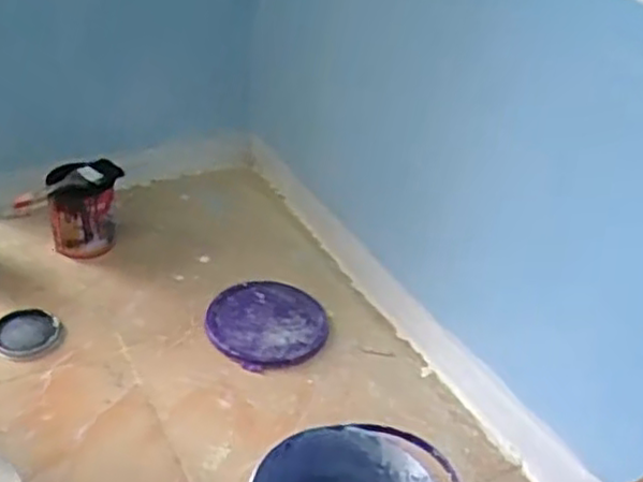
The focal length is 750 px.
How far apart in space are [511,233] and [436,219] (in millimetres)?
134

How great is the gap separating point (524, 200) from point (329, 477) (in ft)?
1.306

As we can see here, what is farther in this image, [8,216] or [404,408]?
[8,216]

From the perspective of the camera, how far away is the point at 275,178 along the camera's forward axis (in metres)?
1.410

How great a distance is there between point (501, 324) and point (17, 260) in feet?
2.421

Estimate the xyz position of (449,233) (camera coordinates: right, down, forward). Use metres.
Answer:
(0.173, -0.010, 1.030)

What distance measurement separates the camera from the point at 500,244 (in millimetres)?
956

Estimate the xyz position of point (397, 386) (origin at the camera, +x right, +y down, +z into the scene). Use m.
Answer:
(0.108, 0.208, 1.067)

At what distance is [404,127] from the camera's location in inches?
43.17

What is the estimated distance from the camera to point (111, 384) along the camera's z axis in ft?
3.309

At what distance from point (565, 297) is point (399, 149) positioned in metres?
0.338

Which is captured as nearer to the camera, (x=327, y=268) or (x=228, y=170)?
(x=327, y=268)

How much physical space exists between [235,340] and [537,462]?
439 millimetres

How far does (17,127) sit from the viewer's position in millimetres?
1415

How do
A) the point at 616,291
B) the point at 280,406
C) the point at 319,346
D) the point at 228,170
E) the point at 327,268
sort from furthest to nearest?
the point at 228,170
the point at 327,268
the point at 319,346
the point at 280,406
the point at 616,291

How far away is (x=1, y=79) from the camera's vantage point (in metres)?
1.318

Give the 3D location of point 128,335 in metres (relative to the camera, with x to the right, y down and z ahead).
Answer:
(-0.281, 0.137, 1.075)

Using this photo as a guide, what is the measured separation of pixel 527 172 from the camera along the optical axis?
2.887ft

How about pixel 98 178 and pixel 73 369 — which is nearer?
pixel 73 369

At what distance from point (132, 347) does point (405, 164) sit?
1.581 ft

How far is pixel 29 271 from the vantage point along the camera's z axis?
1.150 meters

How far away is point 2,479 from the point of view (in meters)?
0.695

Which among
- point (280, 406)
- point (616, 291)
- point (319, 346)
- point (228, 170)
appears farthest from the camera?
point (228, 170)
